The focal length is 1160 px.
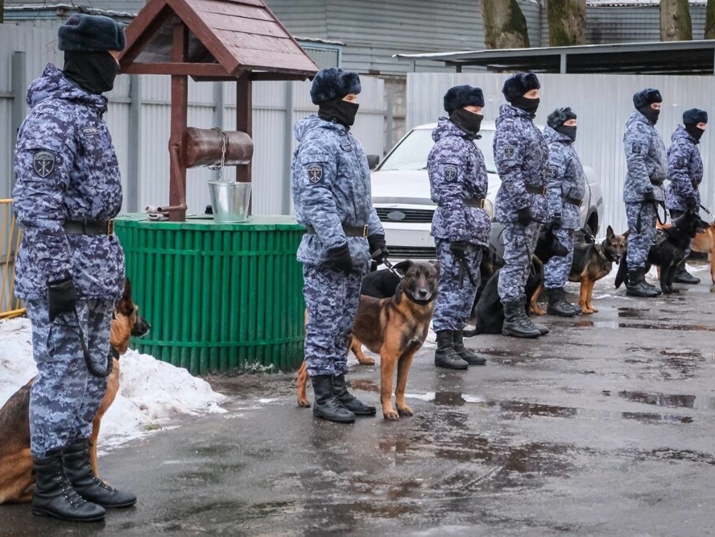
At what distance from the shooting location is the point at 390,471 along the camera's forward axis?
580 centimetres

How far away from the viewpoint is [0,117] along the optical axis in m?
10.1

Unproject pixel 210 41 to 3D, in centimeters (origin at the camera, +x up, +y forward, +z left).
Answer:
(158, 805, 102)

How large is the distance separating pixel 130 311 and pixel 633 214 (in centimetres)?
847

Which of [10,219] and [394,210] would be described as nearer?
[10,219]

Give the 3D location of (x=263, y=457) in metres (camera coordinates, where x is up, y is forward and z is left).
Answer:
(-0.99, 6.04, 0.49)

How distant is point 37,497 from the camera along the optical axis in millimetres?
4927

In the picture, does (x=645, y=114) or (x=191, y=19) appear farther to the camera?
(x=645, y=114)

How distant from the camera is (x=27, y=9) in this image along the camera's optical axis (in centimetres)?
2254

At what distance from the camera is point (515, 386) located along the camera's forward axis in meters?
8.11

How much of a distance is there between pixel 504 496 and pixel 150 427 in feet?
7.25

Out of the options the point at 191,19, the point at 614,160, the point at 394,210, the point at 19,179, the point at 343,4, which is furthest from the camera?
the point at 343,4

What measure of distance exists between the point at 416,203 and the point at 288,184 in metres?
3.73

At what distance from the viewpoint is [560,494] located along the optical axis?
5.43 meters

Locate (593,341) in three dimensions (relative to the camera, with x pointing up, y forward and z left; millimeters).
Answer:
(-644, 10192, -2088)

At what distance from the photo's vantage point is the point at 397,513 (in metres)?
5.10

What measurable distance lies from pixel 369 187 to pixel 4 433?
2805mm

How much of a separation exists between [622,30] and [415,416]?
29.0m

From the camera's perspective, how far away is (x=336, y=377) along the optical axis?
23.2ft

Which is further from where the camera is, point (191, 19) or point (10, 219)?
point (10, 219)

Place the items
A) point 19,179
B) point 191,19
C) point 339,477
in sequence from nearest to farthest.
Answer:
point 19,179, point 339,477, point 191,19

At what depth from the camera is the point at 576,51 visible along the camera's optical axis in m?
18.7

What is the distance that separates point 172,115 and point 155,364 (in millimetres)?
1949
